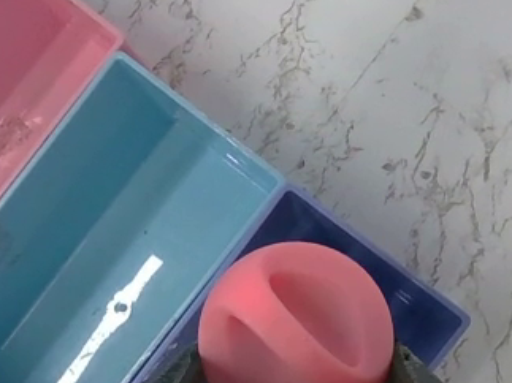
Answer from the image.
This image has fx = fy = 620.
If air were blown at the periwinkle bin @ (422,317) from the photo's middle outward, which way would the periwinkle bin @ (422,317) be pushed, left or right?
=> right
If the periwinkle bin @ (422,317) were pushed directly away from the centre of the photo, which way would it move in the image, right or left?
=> right
